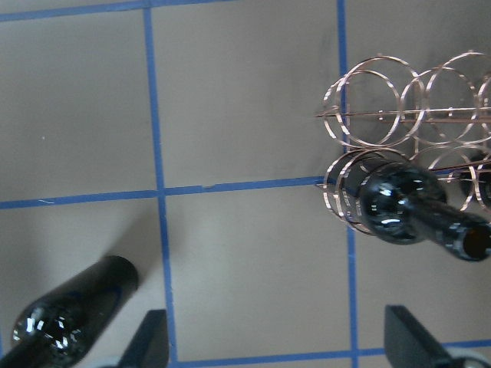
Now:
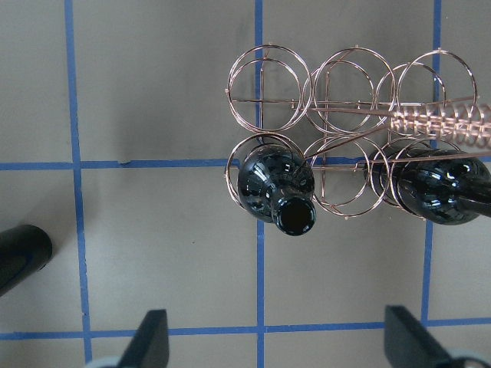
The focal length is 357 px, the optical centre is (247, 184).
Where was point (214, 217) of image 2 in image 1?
[302, 238]
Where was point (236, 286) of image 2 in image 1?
[328, 309]
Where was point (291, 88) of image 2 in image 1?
[378, 99]
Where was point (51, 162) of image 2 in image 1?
[135, 190]
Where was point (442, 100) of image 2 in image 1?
out of view
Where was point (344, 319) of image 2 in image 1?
[443, 339]
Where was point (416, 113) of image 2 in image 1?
out of view
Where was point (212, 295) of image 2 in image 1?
[303, 320]
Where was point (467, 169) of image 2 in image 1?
out of view
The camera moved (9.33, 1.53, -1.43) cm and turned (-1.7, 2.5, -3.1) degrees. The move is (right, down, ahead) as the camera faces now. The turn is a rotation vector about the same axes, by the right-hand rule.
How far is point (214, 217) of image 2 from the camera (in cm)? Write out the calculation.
Match in image 1: (302, 238)
Lens distortion: small
With the camera's turn undone = (302, 238) rotated by (1.7, -2.5, 3.1) degrees = (283, 229)
Disparity in x = 283 - 214 = 69 px
Pixels from centre = 283 - 247 = 36 px
Depth = (focal length × move right - pixels from centre × move ahead) / disparity = (357 × 9.33 - 36 × (-1.43)) / 69 = (3330.81 - (-51.48)) / 69 = 3382.29 / 69 = 49.0 cm
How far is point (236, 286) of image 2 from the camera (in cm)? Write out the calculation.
Match in image 1: (328, 309)
Lens distortion: small
With the camera's turn undone = (328, 309) rotated by (1.7, -2.5, 3.1) degrees = (305, 300)
Disparity in x = 305 - 236 = 69 px
Pixels from centre = 305 - 247 = 58 px
Depth = (focal length × move right - pixels from centre × move ahead) / disparity = (357 × 9.33 - 58 × (-1.43)) / 69 = (3330.81 - (-82.94)) / 69 = 3413.75 / 69 = 49.5 cm
